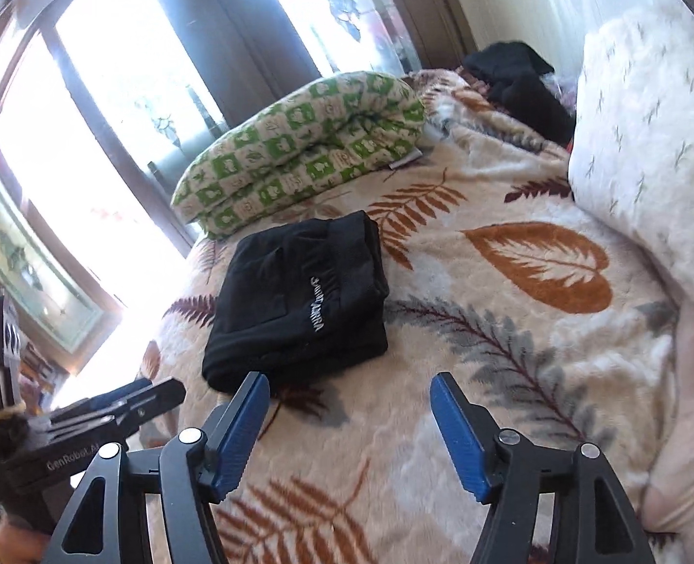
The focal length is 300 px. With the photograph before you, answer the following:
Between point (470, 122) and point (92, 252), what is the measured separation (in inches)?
89.64

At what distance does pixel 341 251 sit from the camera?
0.921 ft

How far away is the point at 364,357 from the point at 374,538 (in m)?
0.145

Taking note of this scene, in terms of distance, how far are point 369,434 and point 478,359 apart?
9.9 centimetres

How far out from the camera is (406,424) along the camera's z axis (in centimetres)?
19.4

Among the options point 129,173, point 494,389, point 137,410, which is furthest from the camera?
point 129,173

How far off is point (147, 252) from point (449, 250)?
1.996 m

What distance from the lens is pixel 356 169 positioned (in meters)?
0.480

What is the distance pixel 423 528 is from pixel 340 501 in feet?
0.205

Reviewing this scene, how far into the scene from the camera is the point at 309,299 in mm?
276

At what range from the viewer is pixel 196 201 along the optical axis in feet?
1.452

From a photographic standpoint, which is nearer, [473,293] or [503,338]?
[503,338]

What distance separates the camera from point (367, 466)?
0.181 m

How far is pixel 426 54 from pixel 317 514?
124.2 centimetres

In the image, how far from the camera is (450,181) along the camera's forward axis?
37.9 cm

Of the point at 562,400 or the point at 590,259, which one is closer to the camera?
the point at 562,400

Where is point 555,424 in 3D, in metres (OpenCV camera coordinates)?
(0.141, 0.093, 0.148)

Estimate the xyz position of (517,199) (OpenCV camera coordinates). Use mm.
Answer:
(206, -102, 311)

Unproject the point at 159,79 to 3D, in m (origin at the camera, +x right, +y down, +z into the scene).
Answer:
(-0.766, -0.853, 0.838)

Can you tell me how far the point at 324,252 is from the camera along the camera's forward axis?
0.286 metres

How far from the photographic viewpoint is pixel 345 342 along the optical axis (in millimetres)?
240

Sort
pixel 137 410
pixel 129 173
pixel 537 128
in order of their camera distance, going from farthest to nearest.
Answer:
pixel 129 173 > pixel 537 128 > pixel 137 410
